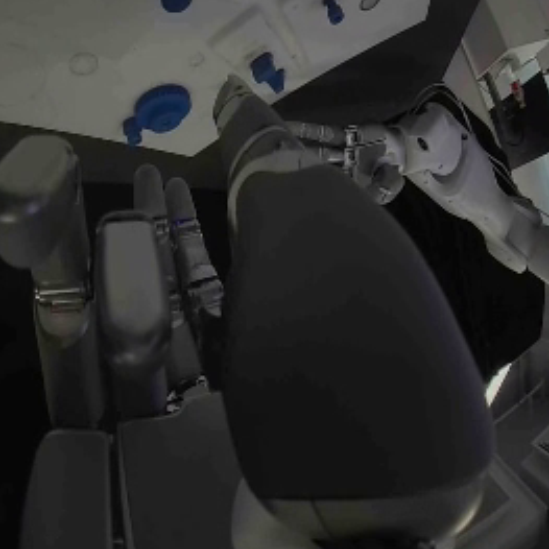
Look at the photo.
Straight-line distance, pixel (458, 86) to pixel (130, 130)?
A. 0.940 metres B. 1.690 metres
B. 1.690 metres
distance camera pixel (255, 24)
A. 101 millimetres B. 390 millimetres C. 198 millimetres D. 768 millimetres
C. 198 millimetres
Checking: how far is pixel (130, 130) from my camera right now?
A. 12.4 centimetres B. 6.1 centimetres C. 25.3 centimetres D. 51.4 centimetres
C. 25.3 centimetres
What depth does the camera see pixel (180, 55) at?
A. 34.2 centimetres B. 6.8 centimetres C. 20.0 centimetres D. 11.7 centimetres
C. 20.0 centimetres
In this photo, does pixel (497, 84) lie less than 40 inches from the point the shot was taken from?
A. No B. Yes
A. No
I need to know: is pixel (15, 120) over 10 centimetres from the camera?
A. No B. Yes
B. Yes
